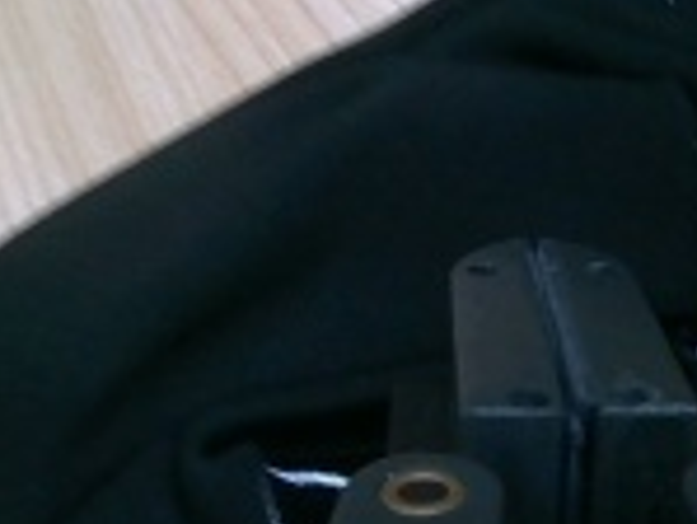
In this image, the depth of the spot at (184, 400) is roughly 11.7 cm.
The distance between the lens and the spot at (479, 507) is 6.7 cm.
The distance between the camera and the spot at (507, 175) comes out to 12.6 cm.
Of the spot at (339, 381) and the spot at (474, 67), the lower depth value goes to the spot at (339, 381).
